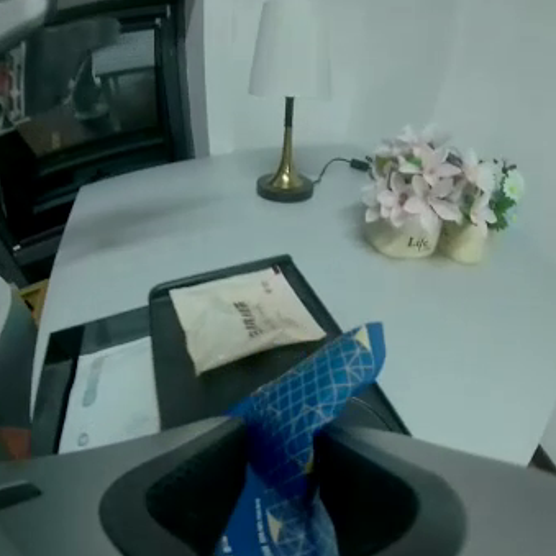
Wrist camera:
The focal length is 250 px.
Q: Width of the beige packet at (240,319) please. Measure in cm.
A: 9.4 cm
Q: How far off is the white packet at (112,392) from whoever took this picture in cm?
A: 18.0 cm
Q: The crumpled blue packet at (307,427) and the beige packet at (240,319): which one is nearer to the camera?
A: the crumpled blue packet
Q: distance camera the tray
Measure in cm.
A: 15.1 cm
